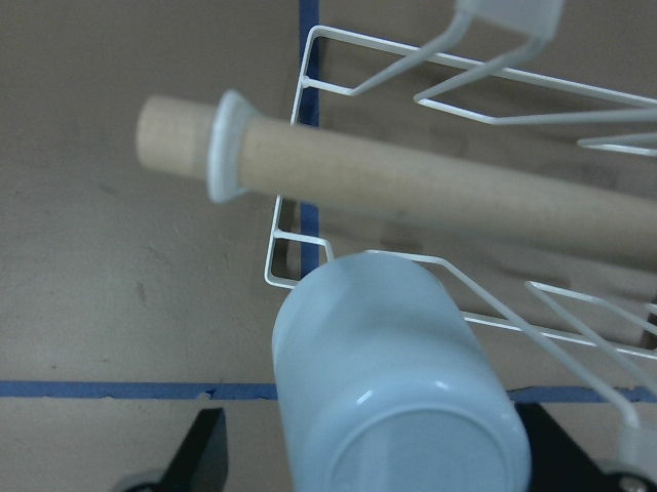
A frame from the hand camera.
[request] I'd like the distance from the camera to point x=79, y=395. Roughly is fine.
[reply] About 27cm from the camera.
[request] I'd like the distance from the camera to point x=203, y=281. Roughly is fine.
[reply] About 26cm from the camera.
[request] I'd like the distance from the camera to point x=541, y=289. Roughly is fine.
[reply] About 27cm from the camera.
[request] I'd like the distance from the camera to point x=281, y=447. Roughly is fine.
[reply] About 28cm from the camera.
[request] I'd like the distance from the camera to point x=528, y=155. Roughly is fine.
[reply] About 26cm from the camera.
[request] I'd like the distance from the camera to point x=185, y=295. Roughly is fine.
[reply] About 27cm from the camera.
